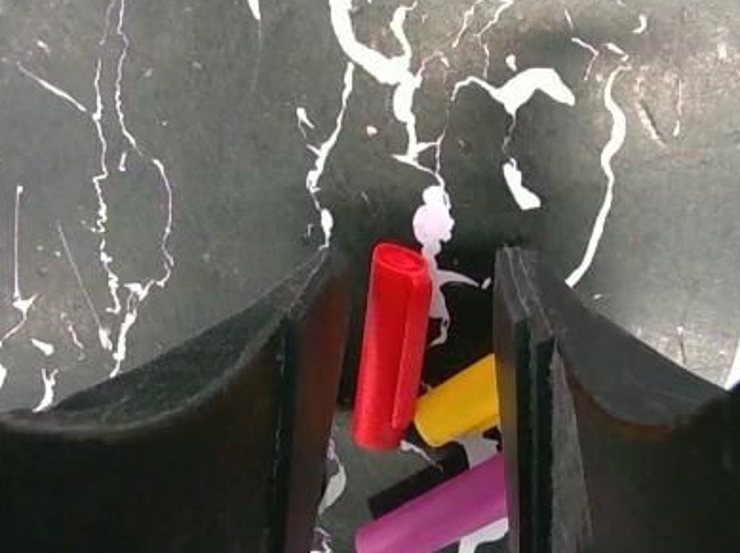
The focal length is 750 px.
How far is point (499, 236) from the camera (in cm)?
15.8
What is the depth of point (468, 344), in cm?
16.1
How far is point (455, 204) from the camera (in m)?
0.16
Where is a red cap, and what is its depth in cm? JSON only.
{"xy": [402, 289], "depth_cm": 15.1}
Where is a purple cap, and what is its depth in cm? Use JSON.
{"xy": [465, 504], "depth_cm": 15.3}
